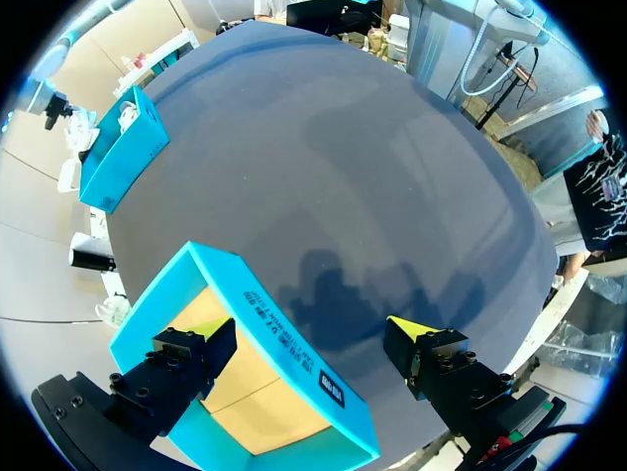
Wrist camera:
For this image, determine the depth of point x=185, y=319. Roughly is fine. From the lens, point x=185, y=319 is about 33 centimetres away.
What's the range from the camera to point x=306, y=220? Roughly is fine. Point x=306, y=220 lies at roughly 36 centimetres from the camera.
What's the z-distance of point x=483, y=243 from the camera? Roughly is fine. From the lens, point x=483, y=243 is about 32 centimetres away.
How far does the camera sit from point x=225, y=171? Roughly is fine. As far as I can tell, point x=225, y=171 is 40 centimetres from the camera.
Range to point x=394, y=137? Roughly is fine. Point x=394, y=137 lies at roughly 38 centimetres from the camera.
